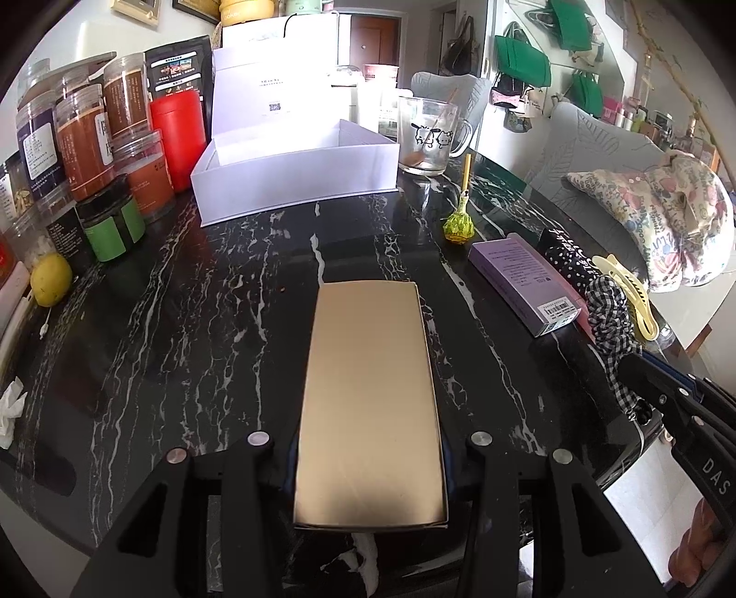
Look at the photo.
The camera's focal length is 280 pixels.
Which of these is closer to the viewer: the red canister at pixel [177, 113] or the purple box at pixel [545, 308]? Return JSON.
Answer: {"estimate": "purple box"}
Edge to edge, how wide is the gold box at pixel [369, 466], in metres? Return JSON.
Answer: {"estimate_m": 0.043}
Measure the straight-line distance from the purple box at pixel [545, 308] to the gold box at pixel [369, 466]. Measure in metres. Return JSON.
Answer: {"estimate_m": 0.155}
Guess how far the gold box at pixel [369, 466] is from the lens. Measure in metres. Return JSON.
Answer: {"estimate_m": 0.073}
